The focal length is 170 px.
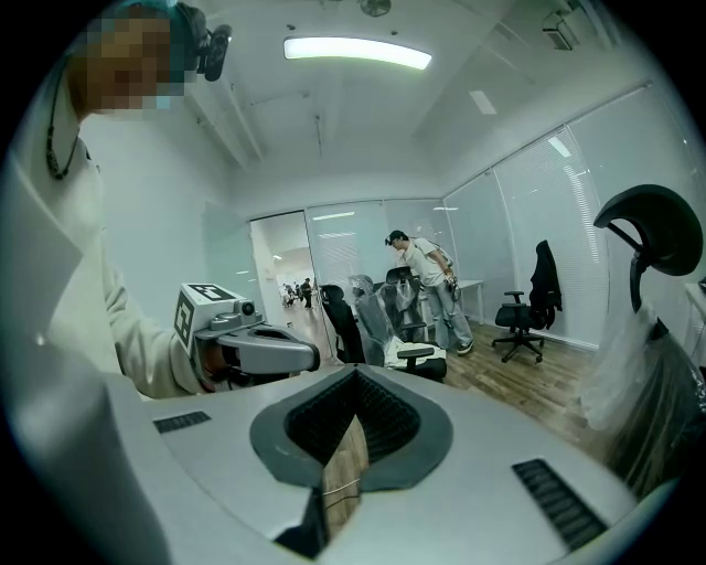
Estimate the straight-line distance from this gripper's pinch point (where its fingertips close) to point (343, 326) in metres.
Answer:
1.539

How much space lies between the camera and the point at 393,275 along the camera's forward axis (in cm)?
195.8

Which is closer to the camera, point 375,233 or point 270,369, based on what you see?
point 270,369

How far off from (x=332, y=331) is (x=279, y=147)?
325.0 centimetres

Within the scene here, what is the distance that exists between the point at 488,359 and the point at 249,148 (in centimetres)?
456.9

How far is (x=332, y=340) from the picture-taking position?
243.0 cm

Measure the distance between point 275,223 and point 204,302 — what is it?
2.791m

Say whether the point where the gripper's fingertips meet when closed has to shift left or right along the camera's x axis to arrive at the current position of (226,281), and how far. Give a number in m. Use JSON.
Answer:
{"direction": "left", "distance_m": 1.600}

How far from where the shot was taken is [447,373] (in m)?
1.580

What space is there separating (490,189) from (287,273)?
3.398 m

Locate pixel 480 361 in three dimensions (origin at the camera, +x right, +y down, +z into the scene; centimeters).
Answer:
(143.9, 87.8, 157.8)

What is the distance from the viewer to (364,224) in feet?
8.544

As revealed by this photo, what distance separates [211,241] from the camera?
159.1cm

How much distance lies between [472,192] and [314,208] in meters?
2.530

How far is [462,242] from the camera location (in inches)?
103.16

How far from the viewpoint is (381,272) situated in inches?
106.10

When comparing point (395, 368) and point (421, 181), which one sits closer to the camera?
point (395, 368)

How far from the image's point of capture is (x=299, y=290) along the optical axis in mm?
2707

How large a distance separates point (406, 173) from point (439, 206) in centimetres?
87.3

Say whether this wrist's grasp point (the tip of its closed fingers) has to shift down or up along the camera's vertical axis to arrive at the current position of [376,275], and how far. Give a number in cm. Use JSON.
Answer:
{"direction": "up", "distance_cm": 22.0}

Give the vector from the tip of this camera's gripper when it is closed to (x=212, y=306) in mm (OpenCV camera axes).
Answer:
(-162, -29, 54)

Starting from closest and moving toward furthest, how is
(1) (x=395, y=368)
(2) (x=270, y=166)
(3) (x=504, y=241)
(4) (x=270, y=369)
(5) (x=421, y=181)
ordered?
(4) (x=270, y=369) → (1) (x=395, y=368) → (3) (x=504, y=241) → (2) (x=270, y=166) → (5) (x=421, y=181)

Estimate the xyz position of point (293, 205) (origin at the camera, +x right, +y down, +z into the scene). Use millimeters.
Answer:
(-978, -1256, 2392)

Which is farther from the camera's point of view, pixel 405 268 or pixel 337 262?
pixel 337 262

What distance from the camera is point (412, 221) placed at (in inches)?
107.78

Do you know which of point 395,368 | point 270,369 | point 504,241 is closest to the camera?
point 270,369

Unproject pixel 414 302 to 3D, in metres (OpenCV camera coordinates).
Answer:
(0.730, 0.218, 2.033)
